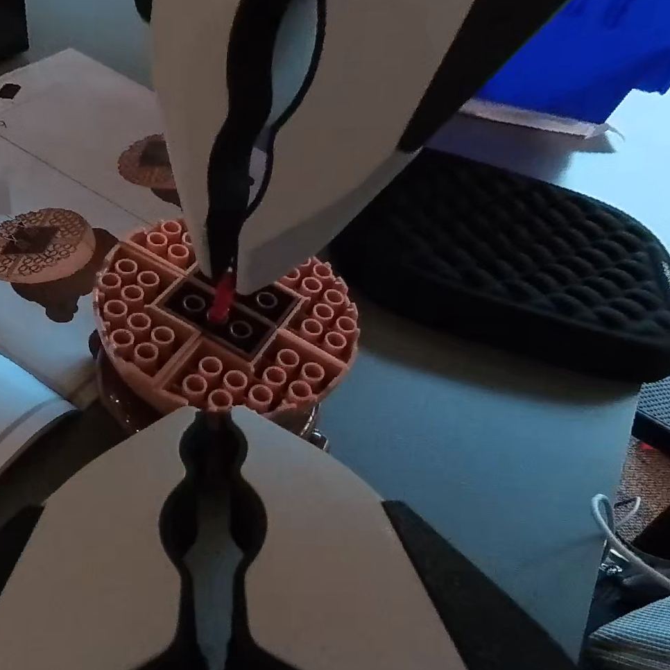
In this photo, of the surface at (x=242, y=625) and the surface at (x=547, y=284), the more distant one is the surface at (x=547, y=284).
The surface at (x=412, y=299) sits 276 millimetres from the camera.
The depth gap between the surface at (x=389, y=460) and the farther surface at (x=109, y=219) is 40 millimetres.
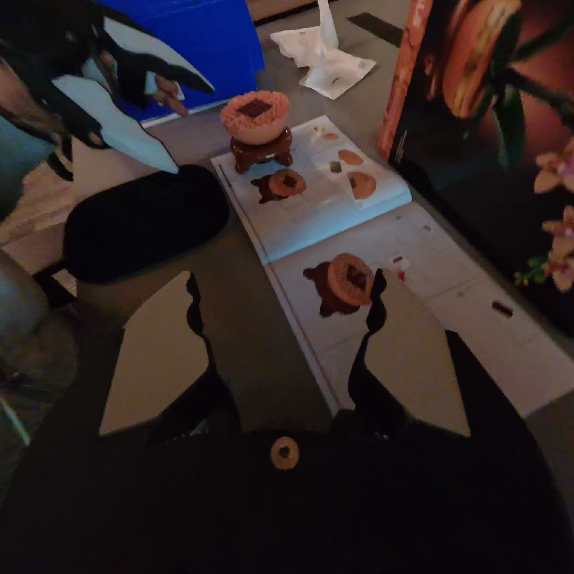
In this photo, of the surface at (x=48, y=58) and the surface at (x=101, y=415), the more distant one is the surface at (x=48, y=58).
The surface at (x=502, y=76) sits 156 millimetres from the camera.
